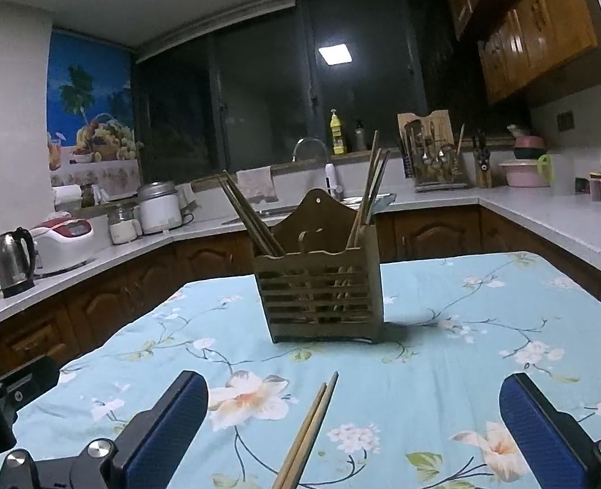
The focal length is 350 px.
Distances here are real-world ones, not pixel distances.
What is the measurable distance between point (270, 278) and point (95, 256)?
56.59 inches

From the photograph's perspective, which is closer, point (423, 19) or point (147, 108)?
point (423, 19)

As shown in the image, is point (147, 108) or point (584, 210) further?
point (147, 108)

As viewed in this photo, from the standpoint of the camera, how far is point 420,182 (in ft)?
5.500

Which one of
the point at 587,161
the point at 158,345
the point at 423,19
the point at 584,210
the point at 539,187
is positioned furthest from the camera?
the point at 423,19

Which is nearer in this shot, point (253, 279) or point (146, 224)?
point (253, 279)

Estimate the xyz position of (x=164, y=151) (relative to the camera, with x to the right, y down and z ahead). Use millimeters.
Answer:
(-1029, -694, 2415)

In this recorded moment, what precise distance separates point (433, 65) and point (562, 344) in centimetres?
200.8

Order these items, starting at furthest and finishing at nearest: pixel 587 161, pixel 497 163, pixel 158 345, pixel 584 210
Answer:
pixel 497 163
pixel 587 161
pixel 584 210
pixel 158 345

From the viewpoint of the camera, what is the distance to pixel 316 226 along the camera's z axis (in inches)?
18.18

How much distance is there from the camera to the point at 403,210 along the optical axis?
1.358m

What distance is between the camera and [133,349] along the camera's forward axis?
48.8 centimetres

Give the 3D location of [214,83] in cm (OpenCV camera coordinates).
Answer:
(-63.4, -112.9, 222.8)

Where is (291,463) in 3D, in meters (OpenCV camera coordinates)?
(-0.012, 0.164, 0.227)

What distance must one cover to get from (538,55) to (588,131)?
0.441 metres

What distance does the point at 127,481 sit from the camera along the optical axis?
0.059 meters

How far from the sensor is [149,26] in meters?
2.000

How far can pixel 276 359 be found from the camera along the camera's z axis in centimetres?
39.9

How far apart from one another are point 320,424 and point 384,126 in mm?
1940

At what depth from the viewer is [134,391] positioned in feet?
1.202

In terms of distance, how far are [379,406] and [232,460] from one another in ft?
0.445

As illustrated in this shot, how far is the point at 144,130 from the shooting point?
7.865ft

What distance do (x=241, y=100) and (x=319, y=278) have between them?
2.119 m
